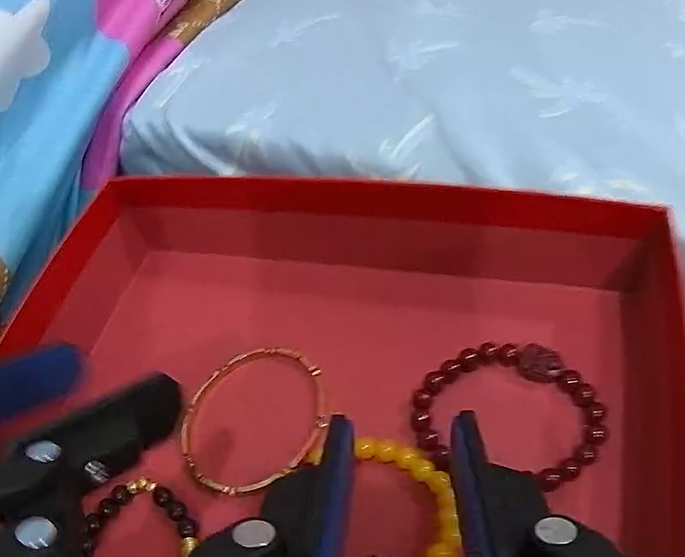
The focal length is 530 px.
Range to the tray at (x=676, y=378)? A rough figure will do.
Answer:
13 cm
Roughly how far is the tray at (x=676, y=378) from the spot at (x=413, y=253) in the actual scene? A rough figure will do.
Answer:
11 cm
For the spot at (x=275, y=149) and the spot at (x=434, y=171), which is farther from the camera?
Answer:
the spot at (x=275, y=149)
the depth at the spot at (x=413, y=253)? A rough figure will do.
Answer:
21 cm
